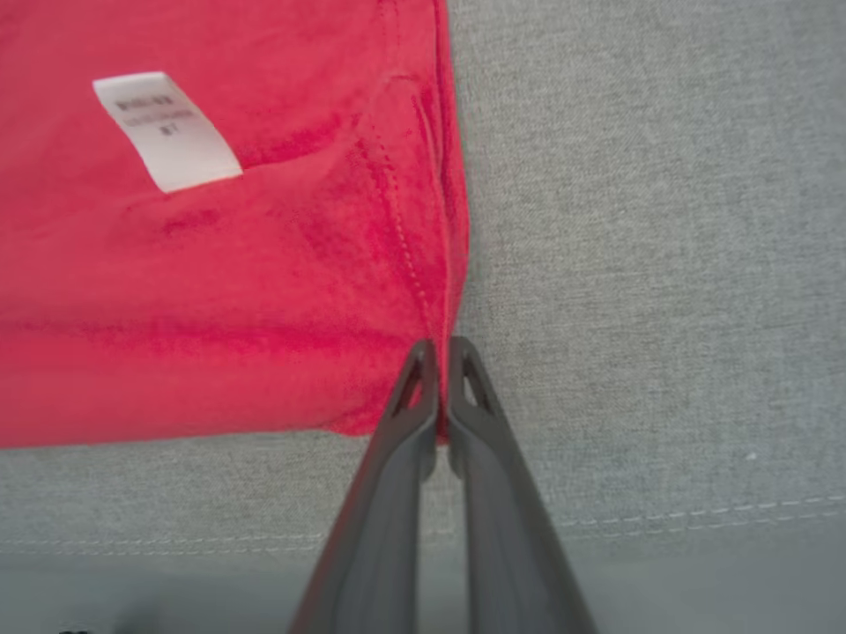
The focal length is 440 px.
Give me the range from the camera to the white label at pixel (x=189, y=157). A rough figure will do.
13 centimetres
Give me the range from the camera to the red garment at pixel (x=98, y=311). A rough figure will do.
14 centimetres
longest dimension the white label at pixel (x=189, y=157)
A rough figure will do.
4 centimetres
